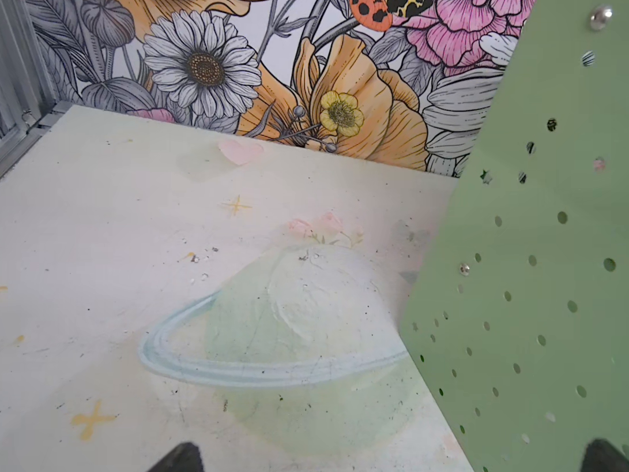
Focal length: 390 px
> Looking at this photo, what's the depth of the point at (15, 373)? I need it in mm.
Maybe 301mm.
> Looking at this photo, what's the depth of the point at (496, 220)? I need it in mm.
Maybe 211mm.
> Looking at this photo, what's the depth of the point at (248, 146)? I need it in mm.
Maybe 514mm.
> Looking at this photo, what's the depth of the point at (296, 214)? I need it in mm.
Maybe 441mm.
